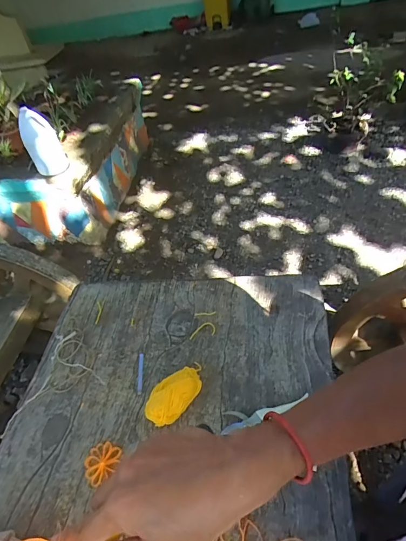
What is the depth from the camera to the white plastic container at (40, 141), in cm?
159.5
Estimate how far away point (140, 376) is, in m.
0.70
